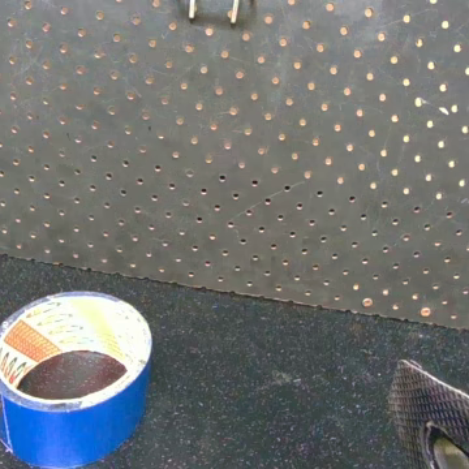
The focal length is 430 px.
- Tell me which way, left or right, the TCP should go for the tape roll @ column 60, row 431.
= left
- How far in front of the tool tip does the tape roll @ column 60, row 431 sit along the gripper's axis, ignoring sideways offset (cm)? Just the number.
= 6.7
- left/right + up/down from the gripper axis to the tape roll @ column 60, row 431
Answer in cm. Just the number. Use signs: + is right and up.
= -6.9, -11.2
